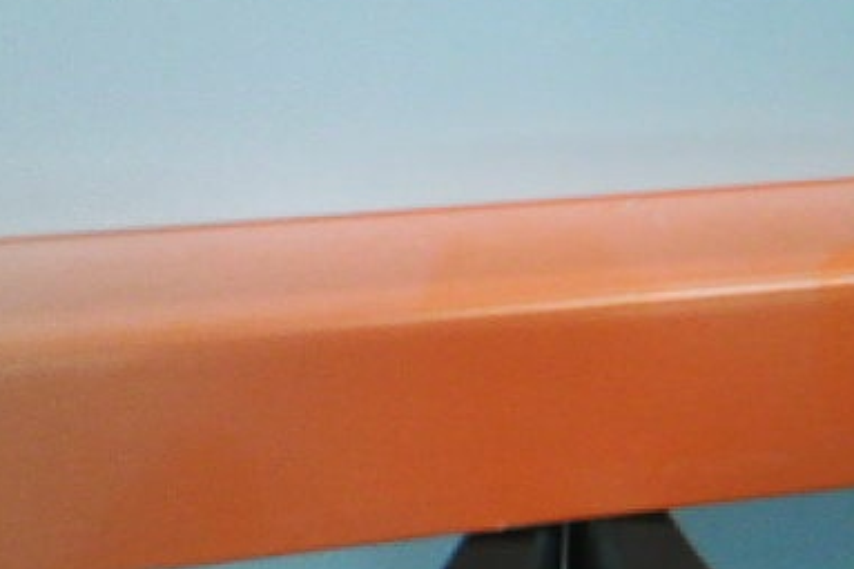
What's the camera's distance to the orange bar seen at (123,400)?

0.091 m

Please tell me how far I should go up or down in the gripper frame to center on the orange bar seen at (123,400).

Up: 0.026 m

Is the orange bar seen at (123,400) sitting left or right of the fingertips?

Left

